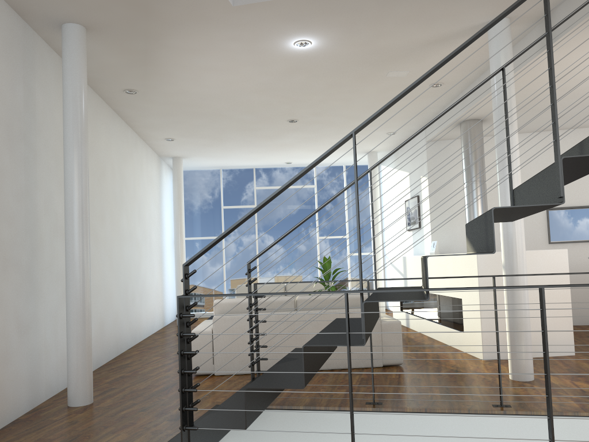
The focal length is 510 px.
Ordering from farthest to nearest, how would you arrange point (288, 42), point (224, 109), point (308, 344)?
point (224, 109), point (288, 42), point (308, 344)

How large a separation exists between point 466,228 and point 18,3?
2.88 meters

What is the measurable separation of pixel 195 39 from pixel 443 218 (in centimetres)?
366

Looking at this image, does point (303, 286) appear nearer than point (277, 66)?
No

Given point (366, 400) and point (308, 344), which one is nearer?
point (308, 344)

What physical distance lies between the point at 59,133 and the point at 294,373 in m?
2.59

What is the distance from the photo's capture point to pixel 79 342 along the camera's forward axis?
10.3ft

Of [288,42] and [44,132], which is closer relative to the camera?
[44,132]

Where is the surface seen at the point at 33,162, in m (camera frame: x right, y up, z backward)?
(-1.66, 0.46, -3.25)

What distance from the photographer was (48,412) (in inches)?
118

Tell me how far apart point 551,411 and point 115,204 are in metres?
4.31

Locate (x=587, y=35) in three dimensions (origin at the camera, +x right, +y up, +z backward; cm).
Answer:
(188, 127, -327)

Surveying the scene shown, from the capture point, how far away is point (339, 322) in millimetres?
2718

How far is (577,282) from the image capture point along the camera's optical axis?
5.68 m

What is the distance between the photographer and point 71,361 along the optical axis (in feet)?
10.3

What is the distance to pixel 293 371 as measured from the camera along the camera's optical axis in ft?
7.58

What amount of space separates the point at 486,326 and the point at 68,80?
3489mm

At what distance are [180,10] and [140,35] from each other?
472mm

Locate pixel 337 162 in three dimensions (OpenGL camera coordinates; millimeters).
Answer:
(701, 1158, -8233)

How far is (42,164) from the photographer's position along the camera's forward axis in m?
3.38

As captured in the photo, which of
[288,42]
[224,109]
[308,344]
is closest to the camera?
[308,344]

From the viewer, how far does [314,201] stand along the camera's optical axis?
8.48m

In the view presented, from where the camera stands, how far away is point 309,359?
212 cm
